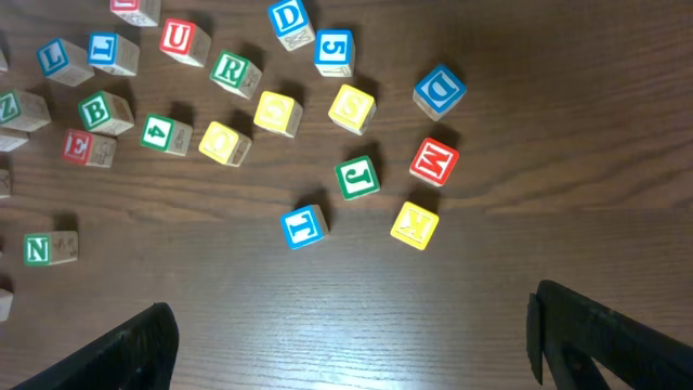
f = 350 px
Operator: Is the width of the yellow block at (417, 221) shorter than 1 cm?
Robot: No
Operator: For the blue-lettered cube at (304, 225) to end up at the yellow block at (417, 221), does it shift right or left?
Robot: Right
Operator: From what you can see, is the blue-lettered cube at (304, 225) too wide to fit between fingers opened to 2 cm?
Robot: Yes
